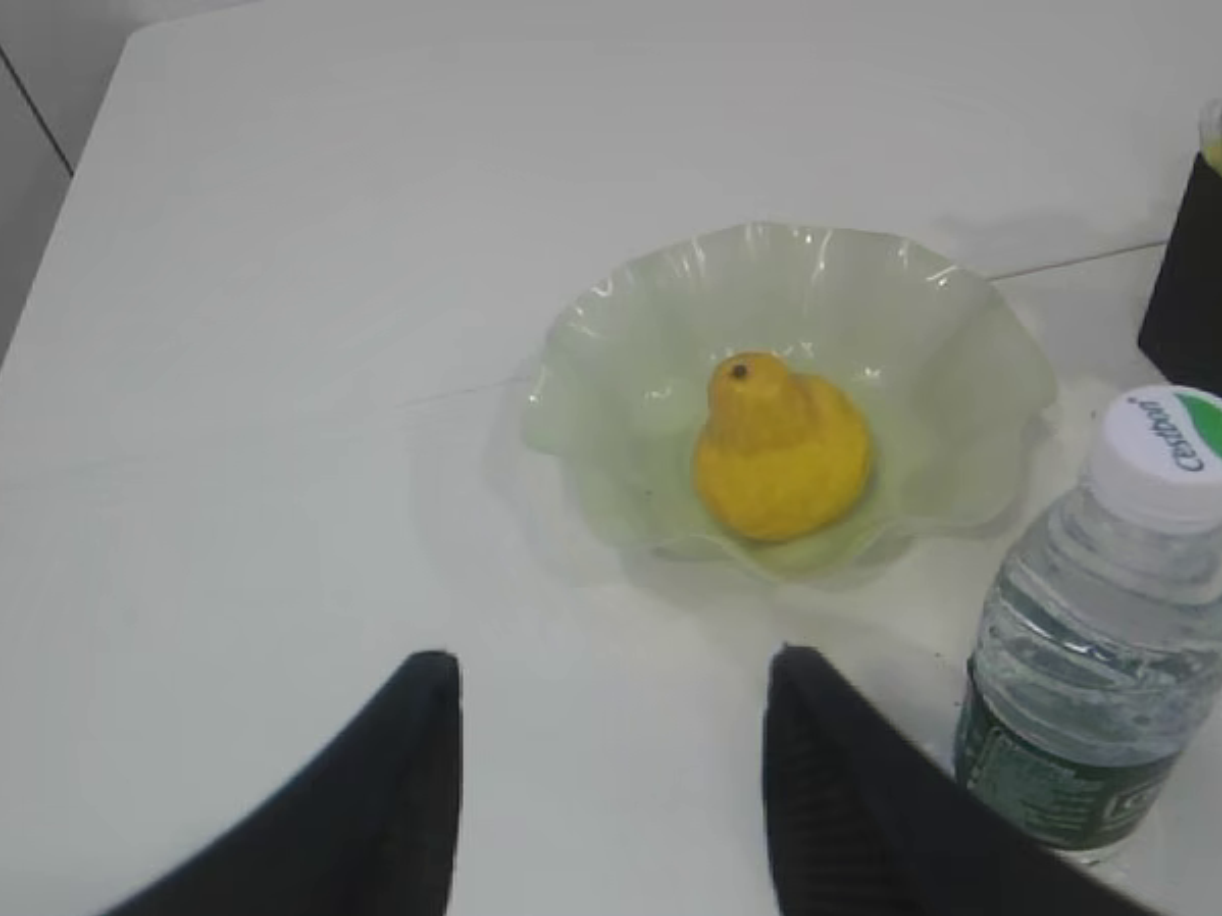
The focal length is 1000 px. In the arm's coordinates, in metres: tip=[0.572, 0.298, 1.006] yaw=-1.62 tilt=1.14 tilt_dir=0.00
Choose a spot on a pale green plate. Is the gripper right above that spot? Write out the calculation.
Pale green plate: pixel (959, 358)
Spot straight below the gripper: below the picture
Error right in the picture ≈ 0.141 m
Error up in the picture ≈ 0.287 m
Picture right, in the arm's axes = (cos(yaw), sin(yaw)) = (cos(-1.62), sin(-1.62)) = (-0.049, -0.999)
Picture up, in the arm's axes = (-sin(yaw), cos(yaw)) = (0.999, -0.049)
Move = error right · picture right + error up · picture up = 0.141 · (-0.049, -0.999) + 0.287 · (0.999, -0.049) = (0.280, -0.155) m
New position = tip + move = (0.572, 0.298) + (0.280, -0.155) = (0.852, 0.143) m
Distance to move = √(0.280² + (-0.155)²) = 0.320 m
Lined up (within 0.02 m)? 0.320 ≥ 0.02, so no
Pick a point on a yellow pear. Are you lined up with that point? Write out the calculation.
Yellow pear: pixel (780, 447)
Spot straight below the gripper: below the picture
Error right in the picture ≈ 0.051 m
Error up in the picture ≈ 0.217 m
Picture right, in the arm's axes = (cos(yaw), sin(yaw)) = (cos(-1.62), sin(-1.62)) = (-0.049, -0.999)
Picture up, in the arm's axes = (-sin(yaw), cos(yaw)) = (0.999, -0.049)
Move = error right · picture right + error up · picture up = 0.051 · (-0.049, -0.999) + 0.217 · (0.999, -0.049) = (0.214, -0.062) m
New position = tip + move = (0.572, 0.298) + (0.214, -0.062) = (0.786, 0.236) m
Distance to move = √(0.214² + (-0.062)²) = 0.223 m
Lined up (within 0.02 m)? 0.223 ≥ 0.02, so no
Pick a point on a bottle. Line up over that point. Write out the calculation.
Bottle: pixel (1106, 613)
Spot straight below the gripper: below the picture
Error right in the picture ≈ 0.112 m
Error up in the picture ≈ 0.085 m
Picture right, in the arm's axes = (cos(yaw), sin(yaw)) = (cos(-1.62), sin(-1.62)) = (-0.049, -0.999)
Picture up, in the arm's axes = (-sin(yaw), cos(yaw)) = (0.999, -0.049)
Move = error right · picture right + error up · picture up = 0.112 · (-0.049, -0.999) + 0.085 · (0.999, -0.049) = (0.079, -0.116) m
New position = tip + move = (0.572, 0.298) + (0.079, -0.116) = (0.651, 0.182) m
Distance to move = √(0.079² + (-0.116)²) = 0.140 m
Lined up before the move (within 0.02 m)? 0.140 ≥ 0.02, so no
